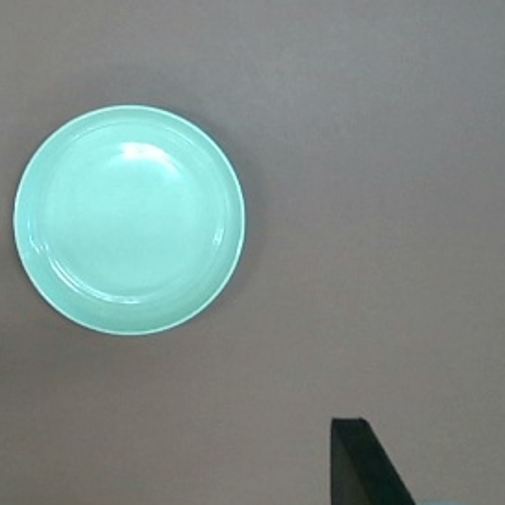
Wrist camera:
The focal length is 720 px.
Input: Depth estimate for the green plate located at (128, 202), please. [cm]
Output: 63.4 cm.
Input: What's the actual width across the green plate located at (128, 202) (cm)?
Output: 19.6 cm.
